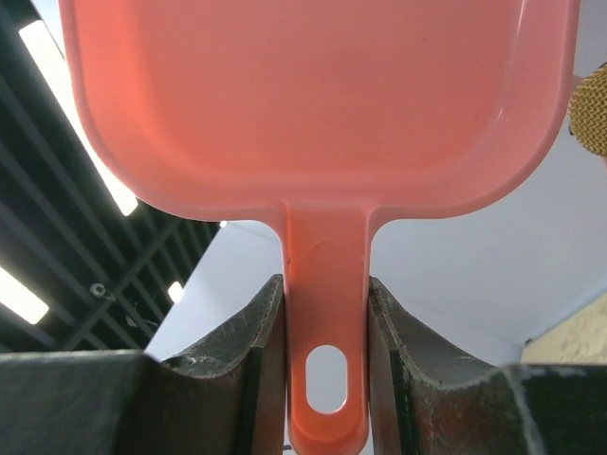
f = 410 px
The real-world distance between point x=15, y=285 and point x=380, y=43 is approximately 2.403 m.
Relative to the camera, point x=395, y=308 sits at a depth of 0.109 m.
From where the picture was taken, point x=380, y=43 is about 0.128 m away.
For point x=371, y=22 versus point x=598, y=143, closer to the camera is point x=371, y=22.
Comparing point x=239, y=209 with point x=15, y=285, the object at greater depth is point x=15, y=285.
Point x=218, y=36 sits 0.128 m from the camera.
